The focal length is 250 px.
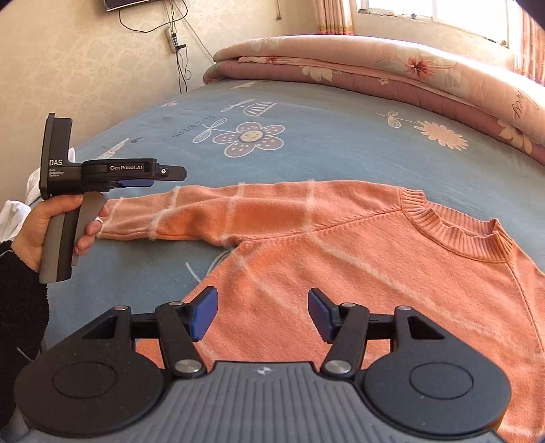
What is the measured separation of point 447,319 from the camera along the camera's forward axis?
0.204 metres

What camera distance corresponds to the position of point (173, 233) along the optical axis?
0.329m

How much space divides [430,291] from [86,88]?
1760 mm

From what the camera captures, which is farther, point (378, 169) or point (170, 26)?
point (170, 26)

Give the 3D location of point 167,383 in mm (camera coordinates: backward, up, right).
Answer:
(-51, -36, -24)

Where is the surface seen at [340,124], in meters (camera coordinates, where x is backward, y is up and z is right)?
(-0.540, 0.259, 0.179)

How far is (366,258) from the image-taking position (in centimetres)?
27.5

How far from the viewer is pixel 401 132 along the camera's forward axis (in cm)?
49.1

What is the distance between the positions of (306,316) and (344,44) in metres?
0.873

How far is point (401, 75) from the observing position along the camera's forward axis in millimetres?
592

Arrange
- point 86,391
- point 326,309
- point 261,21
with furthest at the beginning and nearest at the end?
point 261,21 → point 326,309 → point 86,391

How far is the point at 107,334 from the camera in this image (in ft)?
0.245

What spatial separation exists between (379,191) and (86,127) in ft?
5.317

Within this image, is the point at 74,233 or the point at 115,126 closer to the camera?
the point at 74,233

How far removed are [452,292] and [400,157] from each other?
29.3 cm

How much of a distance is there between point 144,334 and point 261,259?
0.208 meters

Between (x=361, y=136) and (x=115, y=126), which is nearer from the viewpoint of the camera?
(x=361, y=136)

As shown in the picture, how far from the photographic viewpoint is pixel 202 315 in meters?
0.107

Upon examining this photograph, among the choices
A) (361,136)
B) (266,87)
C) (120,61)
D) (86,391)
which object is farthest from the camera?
(120,61)

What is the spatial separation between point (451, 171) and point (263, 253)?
0.394m

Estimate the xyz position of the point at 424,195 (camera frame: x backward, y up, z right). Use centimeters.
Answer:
(-33.3, 6.0, 24.8)

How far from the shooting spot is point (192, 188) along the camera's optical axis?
1.322ft

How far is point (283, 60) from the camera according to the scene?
861 millimetres
